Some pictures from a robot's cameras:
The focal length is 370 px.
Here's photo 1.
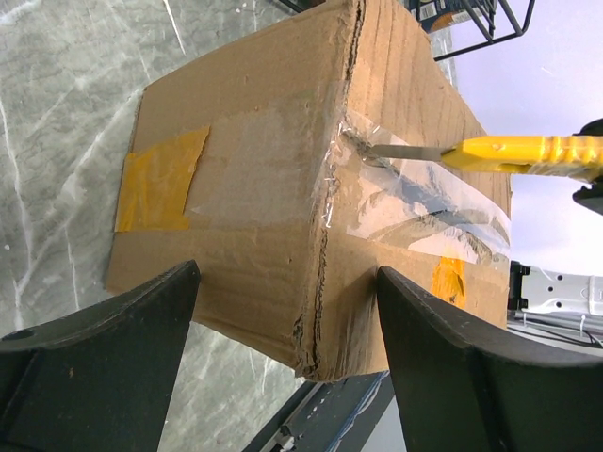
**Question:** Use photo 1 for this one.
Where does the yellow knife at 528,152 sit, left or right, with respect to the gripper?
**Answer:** right

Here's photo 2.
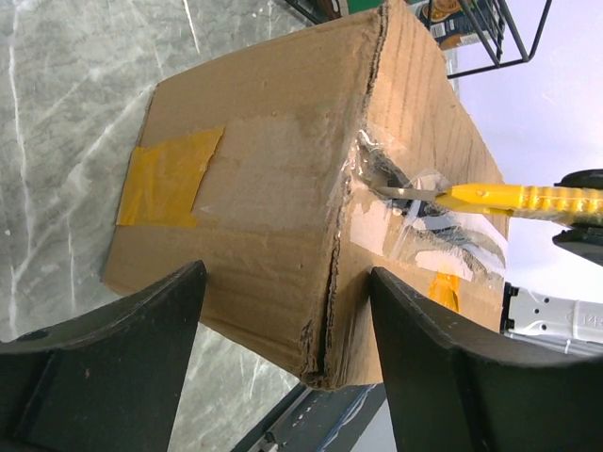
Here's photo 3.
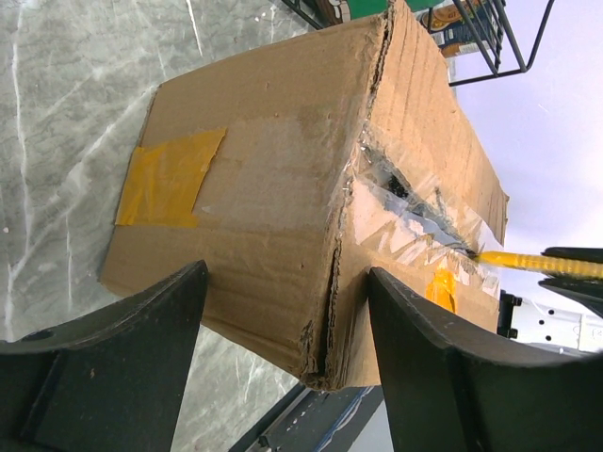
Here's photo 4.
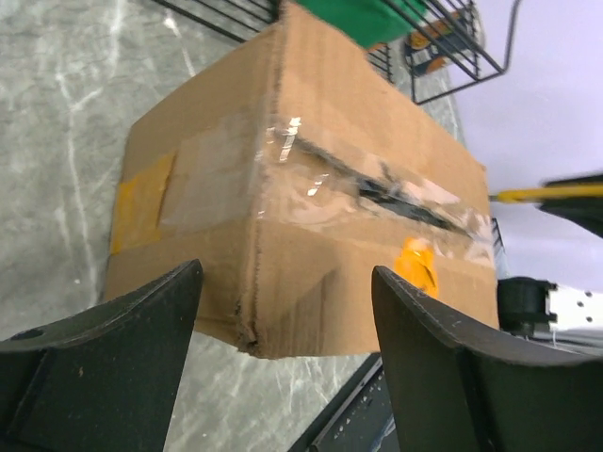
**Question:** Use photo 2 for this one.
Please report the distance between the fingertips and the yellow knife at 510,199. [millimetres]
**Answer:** ~85 millimeters

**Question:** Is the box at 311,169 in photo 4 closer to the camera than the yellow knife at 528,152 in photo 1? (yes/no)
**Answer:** no

